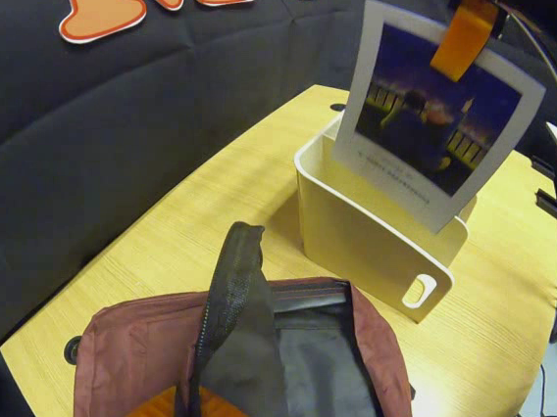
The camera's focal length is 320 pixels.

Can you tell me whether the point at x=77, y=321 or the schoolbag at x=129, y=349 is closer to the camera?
schoolbag at x=129, y=349
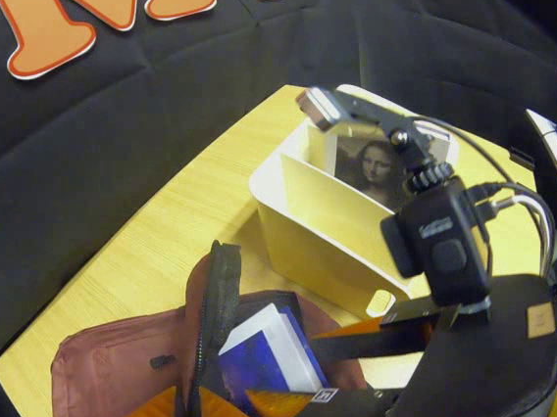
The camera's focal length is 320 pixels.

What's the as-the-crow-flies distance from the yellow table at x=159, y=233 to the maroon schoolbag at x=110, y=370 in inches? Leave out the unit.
13.1
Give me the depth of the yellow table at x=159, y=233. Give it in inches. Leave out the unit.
22.6
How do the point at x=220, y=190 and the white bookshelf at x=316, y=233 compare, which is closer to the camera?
white bookshelf at x=316, y=233
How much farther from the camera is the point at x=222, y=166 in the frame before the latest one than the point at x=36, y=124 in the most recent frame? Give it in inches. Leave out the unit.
15.5
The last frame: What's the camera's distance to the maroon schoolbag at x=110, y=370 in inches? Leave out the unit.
11.4
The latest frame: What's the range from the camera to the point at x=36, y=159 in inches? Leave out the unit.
12.6
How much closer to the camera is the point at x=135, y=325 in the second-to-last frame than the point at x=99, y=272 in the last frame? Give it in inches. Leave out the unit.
7.9
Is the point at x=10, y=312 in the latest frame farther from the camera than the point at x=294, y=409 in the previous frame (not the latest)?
yes
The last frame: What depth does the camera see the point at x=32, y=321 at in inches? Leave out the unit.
16.6
